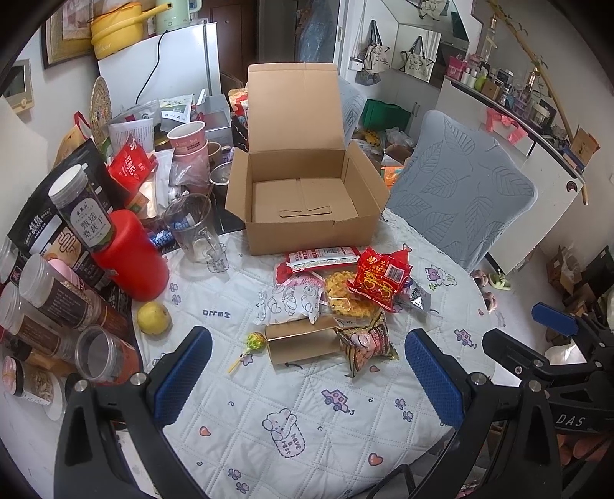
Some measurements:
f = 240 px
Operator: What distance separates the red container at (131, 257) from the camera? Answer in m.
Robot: Looks like 0.281 metres.
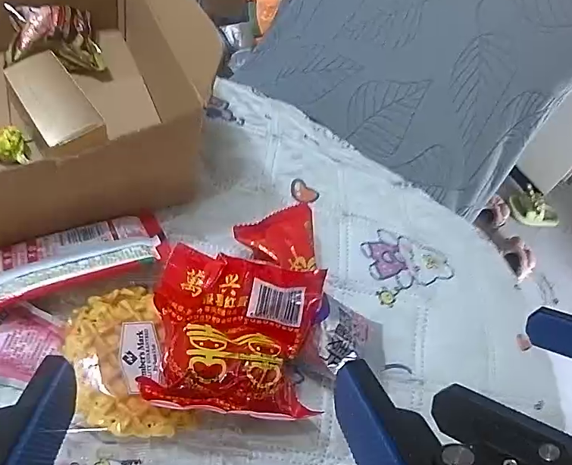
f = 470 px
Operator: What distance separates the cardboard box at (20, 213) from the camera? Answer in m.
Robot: Looks like 0.239 metres.
